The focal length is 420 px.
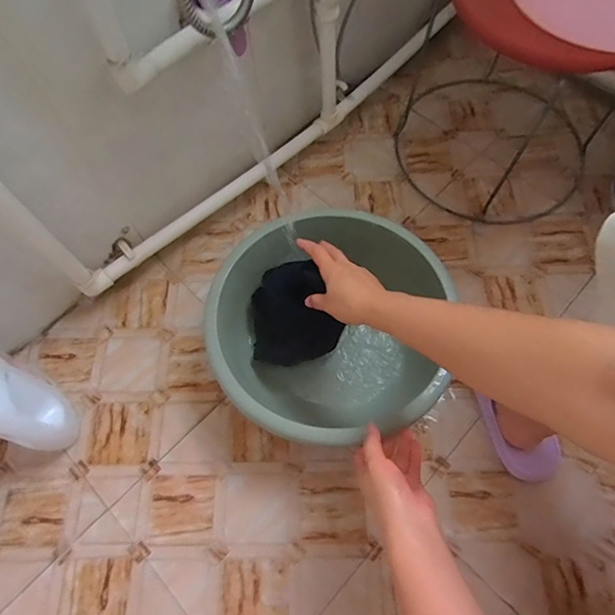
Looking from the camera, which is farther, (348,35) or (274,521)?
(348,35)

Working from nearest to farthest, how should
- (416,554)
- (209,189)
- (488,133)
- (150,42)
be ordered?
(416,554) < (150,42) < (209,189) < (488,133)

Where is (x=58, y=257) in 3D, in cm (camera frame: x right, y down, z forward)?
(-34.9, -7.1, 58.8)

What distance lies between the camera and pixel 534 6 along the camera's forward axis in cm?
49.7

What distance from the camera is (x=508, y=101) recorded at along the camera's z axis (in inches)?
34.34

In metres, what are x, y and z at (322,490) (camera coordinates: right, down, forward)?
(0.021, 0.263, 0.603)

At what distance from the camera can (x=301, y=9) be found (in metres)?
0.653

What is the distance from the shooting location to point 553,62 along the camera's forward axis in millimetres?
525

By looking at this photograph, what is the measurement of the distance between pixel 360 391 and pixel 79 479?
1.407ft

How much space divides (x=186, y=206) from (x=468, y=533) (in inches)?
26.43

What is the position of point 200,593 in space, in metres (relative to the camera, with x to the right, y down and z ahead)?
(-0.141, 0.378, 0.555)

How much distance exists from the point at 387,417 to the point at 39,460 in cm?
51.4

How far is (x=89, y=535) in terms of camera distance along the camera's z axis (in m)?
0.579

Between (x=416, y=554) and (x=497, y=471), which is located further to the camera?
(x=497, y=471)

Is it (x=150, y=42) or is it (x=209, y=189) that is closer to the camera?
(x=150, y=42)

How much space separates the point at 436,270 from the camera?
60.0 centimetres

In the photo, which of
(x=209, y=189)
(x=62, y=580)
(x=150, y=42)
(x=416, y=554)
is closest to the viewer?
(x=416, y=554)

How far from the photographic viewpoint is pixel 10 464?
611 mm

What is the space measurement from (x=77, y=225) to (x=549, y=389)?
24.99 inches

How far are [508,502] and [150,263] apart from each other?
67.7 cm

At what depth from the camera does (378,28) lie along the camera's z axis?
96.6 centimetres

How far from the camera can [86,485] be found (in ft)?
1.975

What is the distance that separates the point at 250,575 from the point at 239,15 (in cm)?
69.4
